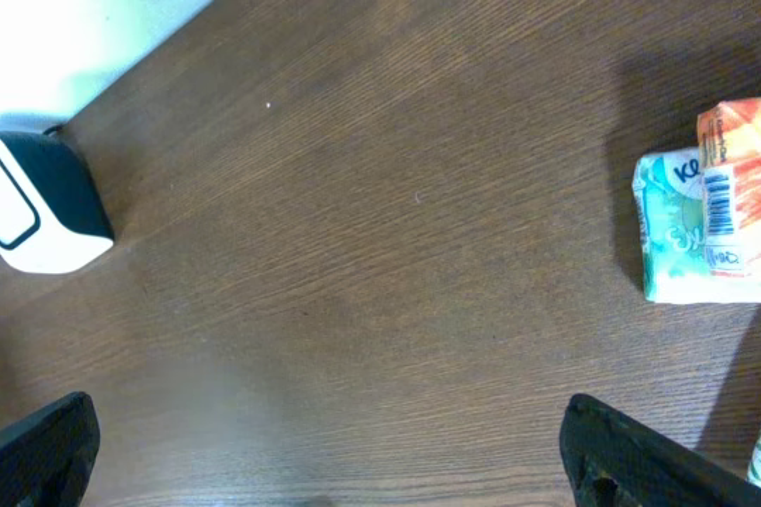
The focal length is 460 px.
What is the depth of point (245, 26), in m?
0.35
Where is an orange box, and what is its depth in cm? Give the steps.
Pixel: (739, 126)
Endpoints: (735, 102), (742, 159)
Size in pixels = sqrt((742 - 735)^2 + (159 - 102)^2) = 57 px
True size: about 2.4 cm
Depth = focal length * true size / size in pixels = 460 * 2.4 / 57 = 19.4 cm
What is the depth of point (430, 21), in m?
0.29
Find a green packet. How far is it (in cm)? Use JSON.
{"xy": [679, 282], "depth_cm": 21.9}
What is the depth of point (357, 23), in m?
0.31
